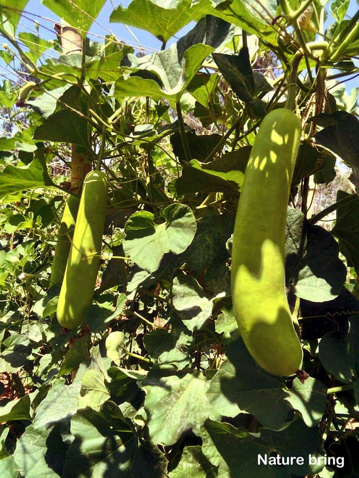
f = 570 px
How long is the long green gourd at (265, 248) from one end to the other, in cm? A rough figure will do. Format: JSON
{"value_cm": 37}
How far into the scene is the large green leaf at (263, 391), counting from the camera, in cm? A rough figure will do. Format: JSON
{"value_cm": 98}
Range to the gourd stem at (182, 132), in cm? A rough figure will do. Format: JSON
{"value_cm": 103}
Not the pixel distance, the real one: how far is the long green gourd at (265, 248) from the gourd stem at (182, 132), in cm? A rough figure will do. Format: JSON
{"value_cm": 32}
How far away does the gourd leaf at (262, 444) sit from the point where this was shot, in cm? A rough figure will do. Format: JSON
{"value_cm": 100}
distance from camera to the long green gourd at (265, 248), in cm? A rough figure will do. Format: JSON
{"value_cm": 81}
